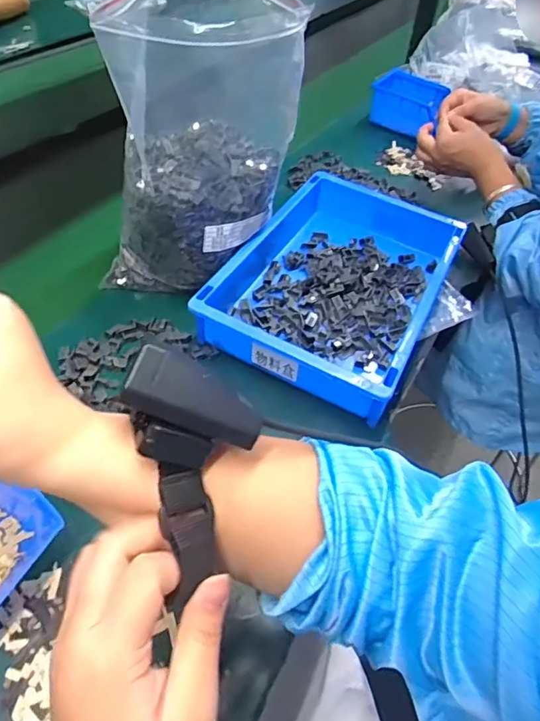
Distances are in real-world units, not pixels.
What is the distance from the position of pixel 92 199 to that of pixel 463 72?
775 mm

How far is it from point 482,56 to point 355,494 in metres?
1.058

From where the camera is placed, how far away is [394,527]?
0.870 ft

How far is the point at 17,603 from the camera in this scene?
0.394m

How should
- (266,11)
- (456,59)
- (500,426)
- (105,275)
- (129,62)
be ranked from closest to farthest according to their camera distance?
(129,62) → (266,11) → (105,275) → (500,426) → (456,59)

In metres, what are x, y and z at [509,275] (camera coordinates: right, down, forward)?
(0.309, -0.111, 0.661)

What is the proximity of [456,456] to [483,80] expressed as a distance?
914mm

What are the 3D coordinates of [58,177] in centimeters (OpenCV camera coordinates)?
(-37.1, -32.1, 90.1)

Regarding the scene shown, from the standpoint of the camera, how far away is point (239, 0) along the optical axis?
0.486 m

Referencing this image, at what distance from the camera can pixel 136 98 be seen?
47.1cm

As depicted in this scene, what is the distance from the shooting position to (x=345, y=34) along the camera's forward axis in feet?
6.969

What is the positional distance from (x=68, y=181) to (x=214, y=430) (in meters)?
0.814

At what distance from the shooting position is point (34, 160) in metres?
0.863

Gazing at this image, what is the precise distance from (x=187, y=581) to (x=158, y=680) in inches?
1.47

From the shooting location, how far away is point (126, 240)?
0.581 meters

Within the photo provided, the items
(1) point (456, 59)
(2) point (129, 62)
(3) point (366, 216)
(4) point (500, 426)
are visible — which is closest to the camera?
(2) point (129, 62)

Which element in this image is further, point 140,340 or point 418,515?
point 140,340

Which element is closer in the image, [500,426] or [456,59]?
[500,426]

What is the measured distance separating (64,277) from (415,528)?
1.668 ft

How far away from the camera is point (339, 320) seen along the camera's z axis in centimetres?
58.0

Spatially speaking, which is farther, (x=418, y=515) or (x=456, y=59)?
(x=456, y=59)

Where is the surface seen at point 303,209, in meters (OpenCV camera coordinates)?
(0.046, -0.210, 0.706)

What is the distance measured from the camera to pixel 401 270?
654 mm
